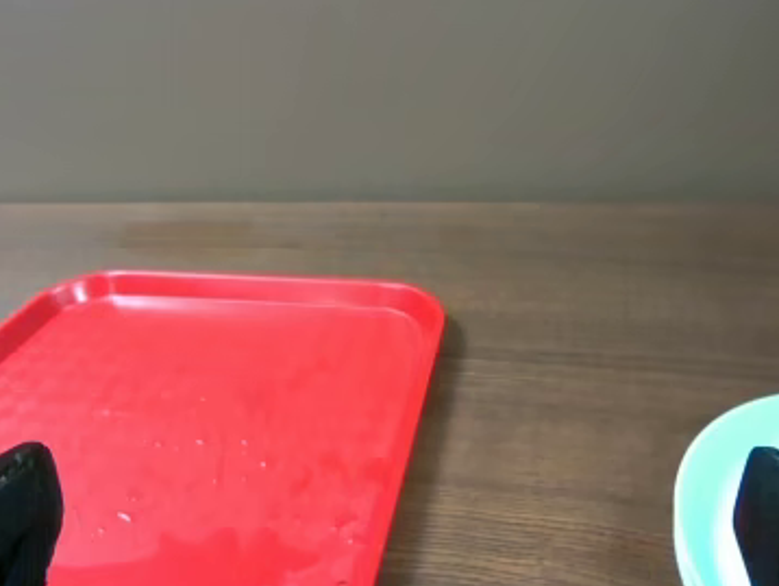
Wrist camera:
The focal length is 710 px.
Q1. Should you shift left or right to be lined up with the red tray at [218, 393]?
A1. left

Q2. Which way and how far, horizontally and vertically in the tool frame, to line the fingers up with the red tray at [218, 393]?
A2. 0.107 m to the left / 0.192 m down

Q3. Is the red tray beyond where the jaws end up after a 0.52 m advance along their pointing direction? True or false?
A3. false

